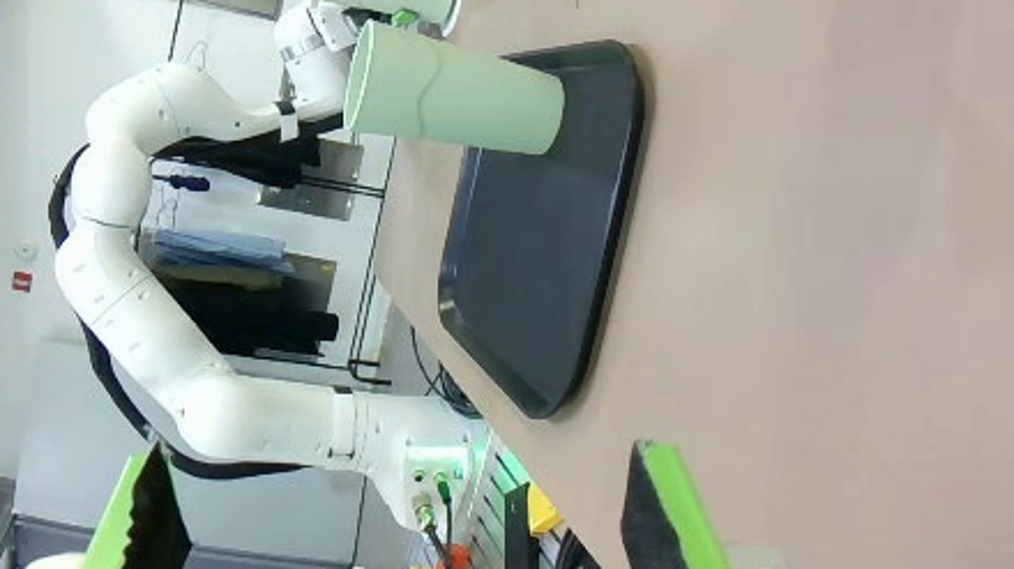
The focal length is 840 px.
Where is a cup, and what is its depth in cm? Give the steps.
Position in the image: (418, 86)
Opposite edges: (446, 141), (464, 48)
Apparent span = √((464 - 446)² + (141 - 48)²) = 95 px
Actual span ≈ 7.1 cm
Depth = focal length × actual span / apparent span = 840 × 7.1 / 95 = 62.8 cm
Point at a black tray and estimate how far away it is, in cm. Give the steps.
Position in the image: (535, 229)
Opposite edges: (500, 386), (578, 45)
Apparent span = √((578 - 500)² + (386 - 45)²) = 350 px
Actual span ≈ 26.5 cm
Depth = focal length × actual span / apparent span = 840 × 26.5 / 350 = 63.6 cm
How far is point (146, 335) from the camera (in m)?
1.000
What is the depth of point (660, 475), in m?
0.116
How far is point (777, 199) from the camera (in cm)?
36.6
